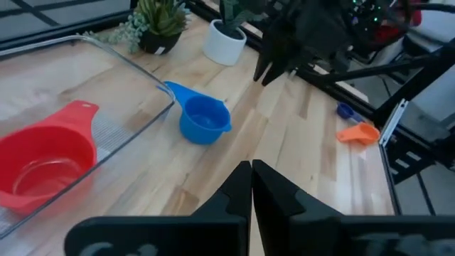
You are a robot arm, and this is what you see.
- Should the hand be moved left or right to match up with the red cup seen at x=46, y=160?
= left
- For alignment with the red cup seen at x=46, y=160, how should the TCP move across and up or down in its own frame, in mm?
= left by 221 / down by 66
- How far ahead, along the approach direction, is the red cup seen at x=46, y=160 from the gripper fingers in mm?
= 137
